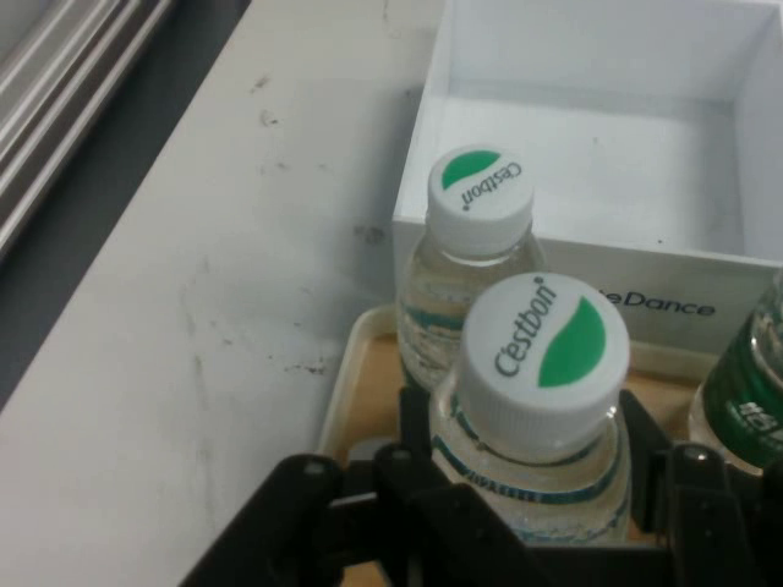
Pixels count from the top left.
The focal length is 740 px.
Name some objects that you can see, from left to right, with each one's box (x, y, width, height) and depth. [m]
1. brown tray: [318, 306, 398, 279]; 0.385 m
2. white box: [393, 0, 390, 352]; 0.485 m

